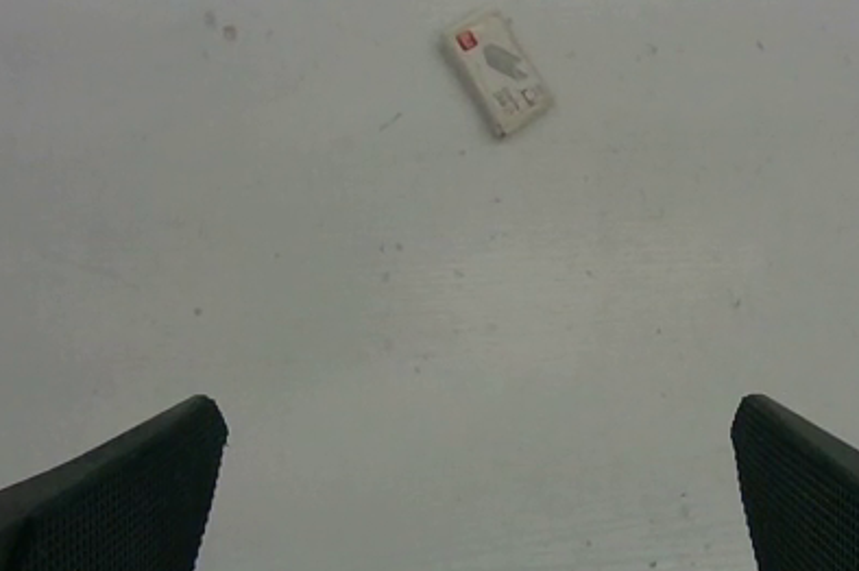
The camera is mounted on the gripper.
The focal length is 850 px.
Q1. Would you mind estimating how wide the white eraser at (498, 73) is? Give it in inches.
A1. 1.2 inches

Q2. Quick question, how long is the white eraser at (498, 73)? Give it in inches.
A2. 2.2 inches

Q3. I want to know how far the white eraser at (498, 73) is from the camera. Give it in inches.
A3. 15.8 inches

